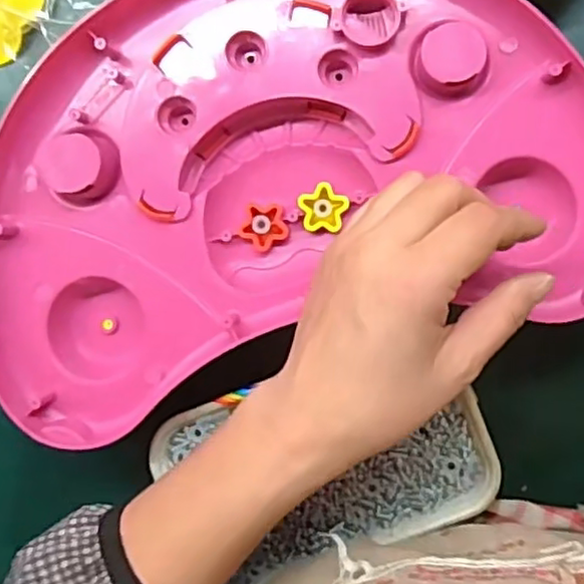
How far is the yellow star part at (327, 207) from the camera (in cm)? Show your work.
Endpoints: (296, 204), (351, 204)
Real size ≈ 3.0 cm
Apparent size = 351 - 296 = 55 px
Focal length ≈ 660 px
Distance from the camera = focal length · real size / apparent size = 660 · 3.0 / 55 = 36.0 cm
